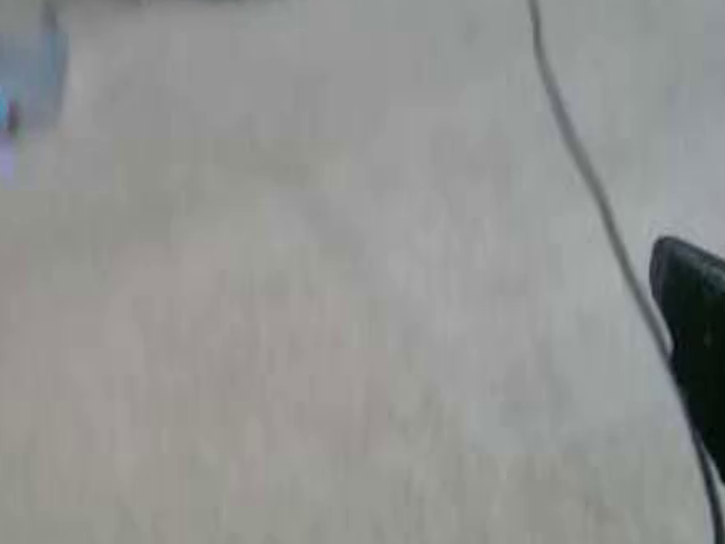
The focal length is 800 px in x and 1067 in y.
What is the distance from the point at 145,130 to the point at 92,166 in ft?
0.360

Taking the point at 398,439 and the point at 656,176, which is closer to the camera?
the point at 398,439

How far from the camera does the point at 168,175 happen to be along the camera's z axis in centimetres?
114.9

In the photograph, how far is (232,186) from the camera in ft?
3.690

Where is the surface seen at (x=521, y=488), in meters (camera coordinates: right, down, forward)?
(0.137, 0.145, 0.752)

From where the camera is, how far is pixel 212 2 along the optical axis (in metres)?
1.649

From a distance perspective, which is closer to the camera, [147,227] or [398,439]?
[398,439]

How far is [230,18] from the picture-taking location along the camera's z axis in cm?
157.1

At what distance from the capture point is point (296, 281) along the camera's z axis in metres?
0.968

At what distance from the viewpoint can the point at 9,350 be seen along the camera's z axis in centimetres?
87.0

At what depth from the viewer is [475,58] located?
1411 mm

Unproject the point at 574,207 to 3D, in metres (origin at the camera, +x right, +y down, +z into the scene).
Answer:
(0.261, -0.062, 1.077)

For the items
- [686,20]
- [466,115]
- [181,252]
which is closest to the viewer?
[181,252]

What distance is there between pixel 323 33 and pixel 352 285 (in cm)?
65.6

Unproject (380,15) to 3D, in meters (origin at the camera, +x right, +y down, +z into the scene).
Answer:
(0.028, -0.368, 1.560)

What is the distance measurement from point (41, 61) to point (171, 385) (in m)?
0.806

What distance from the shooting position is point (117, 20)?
5.217 feet

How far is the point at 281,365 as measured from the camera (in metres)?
0.862

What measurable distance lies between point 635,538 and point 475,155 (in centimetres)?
54.9

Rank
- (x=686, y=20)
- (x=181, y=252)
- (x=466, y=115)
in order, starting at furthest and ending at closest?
1. (x=686, y=20)
2. (x=466, y=115)
3. (x=181, y=252)

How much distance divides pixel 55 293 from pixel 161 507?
1.077ft

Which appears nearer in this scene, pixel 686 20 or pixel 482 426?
pixel 482 426

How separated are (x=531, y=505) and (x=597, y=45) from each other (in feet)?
2.845
